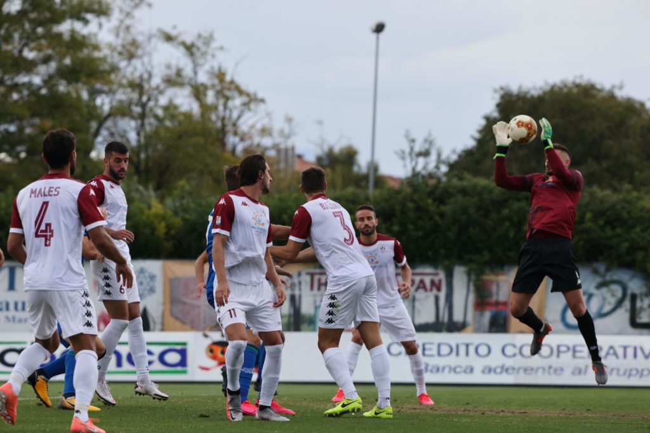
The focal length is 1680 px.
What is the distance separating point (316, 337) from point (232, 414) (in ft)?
59.5

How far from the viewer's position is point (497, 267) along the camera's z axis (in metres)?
46.8

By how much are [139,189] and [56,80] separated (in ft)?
47.2

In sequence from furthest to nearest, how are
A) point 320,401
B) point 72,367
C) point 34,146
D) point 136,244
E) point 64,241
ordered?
point 34,146
point 136,244
point 320,401
point 72,367
point 64,241

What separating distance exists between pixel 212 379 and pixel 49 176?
20.6 metres

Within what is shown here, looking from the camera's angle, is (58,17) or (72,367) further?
(58,17)

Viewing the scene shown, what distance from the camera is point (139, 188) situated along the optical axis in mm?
55125

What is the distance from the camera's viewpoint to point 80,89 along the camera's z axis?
243ft

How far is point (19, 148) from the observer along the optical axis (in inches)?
2633

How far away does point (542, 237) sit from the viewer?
17.5 metres

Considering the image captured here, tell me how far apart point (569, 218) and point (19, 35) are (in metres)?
51.1

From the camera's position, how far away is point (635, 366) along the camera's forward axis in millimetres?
33281

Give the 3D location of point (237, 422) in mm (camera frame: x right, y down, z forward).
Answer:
(-780, 1827, 14930)

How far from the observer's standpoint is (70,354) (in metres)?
16.6

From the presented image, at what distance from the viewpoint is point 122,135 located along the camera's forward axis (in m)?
78.0

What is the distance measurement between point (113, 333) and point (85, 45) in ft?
170

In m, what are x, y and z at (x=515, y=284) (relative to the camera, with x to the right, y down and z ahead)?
(2.03, 0.72, 18.00)

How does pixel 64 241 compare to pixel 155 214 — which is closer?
pixel 64 241

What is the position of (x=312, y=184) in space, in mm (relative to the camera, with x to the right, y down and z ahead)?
(-124, -321, 16844)

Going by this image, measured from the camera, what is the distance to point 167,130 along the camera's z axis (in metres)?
76.6

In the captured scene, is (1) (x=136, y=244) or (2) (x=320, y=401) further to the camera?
(1) (x=136, y=244)

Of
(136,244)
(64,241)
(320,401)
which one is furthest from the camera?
(136,244)

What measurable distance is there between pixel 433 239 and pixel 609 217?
16.3ft
